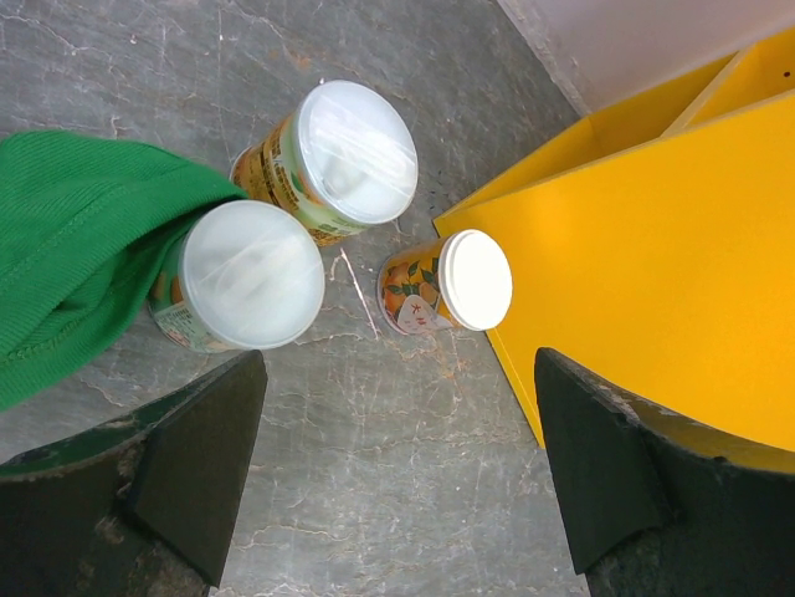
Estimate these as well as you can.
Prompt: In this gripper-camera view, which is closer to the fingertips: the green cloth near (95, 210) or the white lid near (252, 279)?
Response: white lid

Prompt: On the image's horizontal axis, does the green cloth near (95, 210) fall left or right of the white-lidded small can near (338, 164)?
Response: left

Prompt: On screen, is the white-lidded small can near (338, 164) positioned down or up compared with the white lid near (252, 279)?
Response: up

